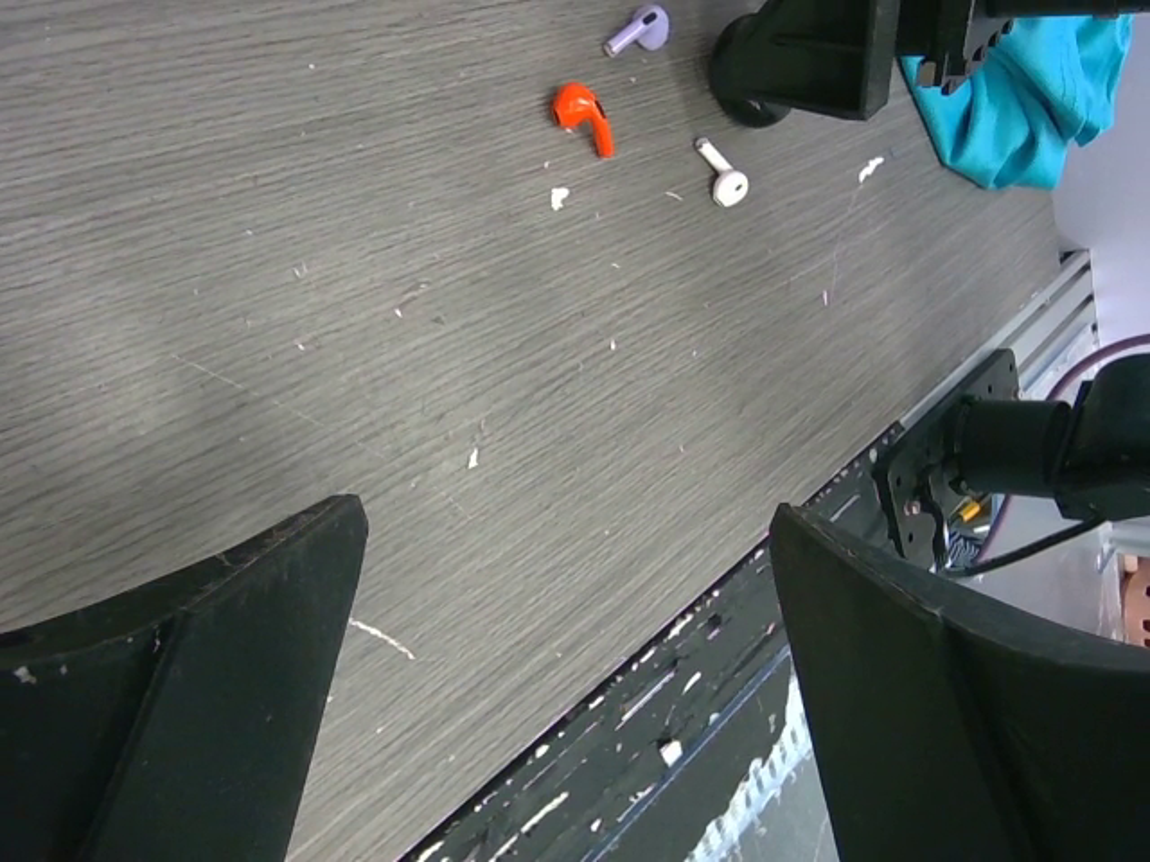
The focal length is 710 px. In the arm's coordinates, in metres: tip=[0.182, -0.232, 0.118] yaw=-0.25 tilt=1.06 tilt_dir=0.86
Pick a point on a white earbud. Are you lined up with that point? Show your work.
White earbud: at (732, 184)
Where the gripper would land if it went straight down: (370, 486)
Error right in the image ≈ 0.162 m
Error up in the image ≈ 0.133 m
Image right, in the arm's axes = (cos(yaw), sin(yaw)) = (cos(-0.25), sin(-0.25)) = (0.969, -0.247)
Image up, in the arm's axes = (-sin(yaw), cos(yaw)) = (0.247, 0.969)
Move = error right × image right + error up × image up = 0.162 × (0.969, -0.247) + 0.133 × (0.247, 0.969) = (0.190, 0.089) m
New position = tip + move = (0.182, -0.232) + (0.190, 0.089) = (0.372, -0.143) m
Length of the move = √(0.190² + 0.089²) = 0.210 m
Lined up (within 0.02 m)? 0.210 ≥ 0.02, so no
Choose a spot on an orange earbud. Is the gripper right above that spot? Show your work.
Orange earbud: at (577, 106)
Where the gripper would land if it went straight down: (370, 486)
Error right in the image ≈ 0.071 m
Error up in the image ≈ 0.141 m
Image right, in the arm's axes = (cos(yaw), sin(yaw)) = (cos(-0.25), sin(-0.25)) = (0.969, -0.247)
Image up, in the arm's axes = (-sin(yaw), cos(yaw)) = (0.247, 0.969)
Move = error right × image right + error up × image up = 0.071 × (0.969, -0.247) + 0.141 × (0.247, 0.969) = (0.104, 0.119) m
New position = tip + move = (0.182, -0.232) + (0.104, 0.119) = (0.286, -0.113) m
Length of the move = √(0.104² + 0.119²) = 0.158 m
Lined up (within 0.02 m)? 0.158 ≥ 0.02, so no
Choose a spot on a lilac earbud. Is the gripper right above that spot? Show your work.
Lilac earbud: at (649, 27)
Where the gripper would land if it went straight down: (370, 486)
Error right in the image ≈ 0.107 m
Error up in the image ≈ 0.183 m
Image right, in the arm's axes = (cos(yaw), sin(yaw)) = (cos(-0.25), sin(-0.25)) = (0.969, -0.247)
Image up, in the arm's axes = (-sin(yaw), cos(yaw)) = (0.247, 0.969)
Move = error right × image right + error up × image up = 0.107 × (0.969, -0.247) + 0.183 × (0.247, 0.969) = (0.149, 0.151) m
New position = tip + move = (0.182, -0.232) + (0.149, 0.151) = (0.331, -0.081) m
Length of the move = √(0.149² + 0.151²) = 0.212 m
Lined up (within 0.02 m)? 0.212 ≥ 0.02, so no
